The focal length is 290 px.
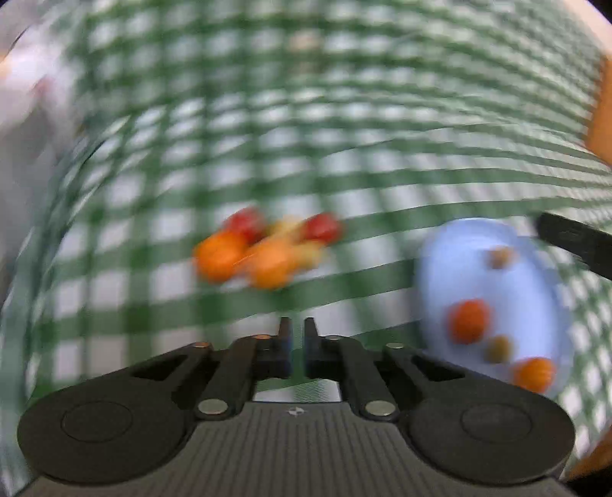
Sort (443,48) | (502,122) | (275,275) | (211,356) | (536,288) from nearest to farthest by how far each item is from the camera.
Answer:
1. (211,356)
2. (275,275)
3. (536,288)
4. (443,48)
5. (502,122)

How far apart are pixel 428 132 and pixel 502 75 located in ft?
1.104

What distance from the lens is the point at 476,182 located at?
1.067 feet

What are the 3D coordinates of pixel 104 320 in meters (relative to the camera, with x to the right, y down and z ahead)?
(-0.160, 0.053, 0.192)

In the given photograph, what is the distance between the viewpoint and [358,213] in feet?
0.924

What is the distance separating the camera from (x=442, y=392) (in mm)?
61

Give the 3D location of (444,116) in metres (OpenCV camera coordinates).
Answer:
(0.253, -0.239, 0.402)

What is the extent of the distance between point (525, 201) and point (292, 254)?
1.224ft

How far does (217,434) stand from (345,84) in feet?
1.661

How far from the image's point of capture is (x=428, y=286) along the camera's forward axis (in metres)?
0.219

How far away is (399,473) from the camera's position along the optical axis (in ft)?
0.127

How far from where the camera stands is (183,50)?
12.41 inches

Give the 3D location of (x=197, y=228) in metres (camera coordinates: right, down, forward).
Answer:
(-0.093, -0.025, 0.252)

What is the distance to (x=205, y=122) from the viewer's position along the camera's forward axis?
13.66 inches

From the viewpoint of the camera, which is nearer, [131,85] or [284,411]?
[284,411]

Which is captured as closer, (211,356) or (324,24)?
(211,356)

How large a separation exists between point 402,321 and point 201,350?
0.590 feet

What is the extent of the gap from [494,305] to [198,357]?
0.876 feet

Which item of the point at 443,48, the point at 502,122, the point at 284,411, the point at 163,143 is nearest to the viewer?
the point at 284,411

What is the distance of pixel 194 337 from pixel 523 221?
0.422m

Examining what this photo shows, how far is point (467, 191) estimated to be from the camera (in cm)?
31.3

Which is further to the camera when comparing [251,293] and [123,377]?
[251,293]

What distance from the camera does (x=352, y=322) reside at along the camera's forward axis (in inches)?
8.64
